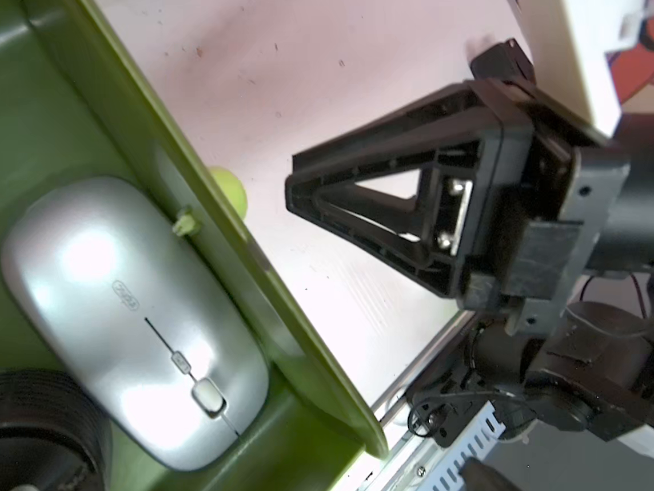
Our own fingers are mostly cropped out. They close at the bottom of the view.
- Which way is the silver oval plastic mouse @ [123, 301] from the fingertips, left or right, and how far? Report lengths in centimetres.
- About 6.2 centimetres to the left, I think.
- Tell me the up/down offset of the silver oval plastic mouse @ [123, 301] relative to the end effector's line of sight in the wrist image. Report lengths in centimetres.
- About 0.7 centimetres up.
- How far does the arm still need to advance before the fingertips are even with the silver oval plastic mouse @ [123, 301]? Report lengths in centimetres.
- 7.3 centimetres forward.
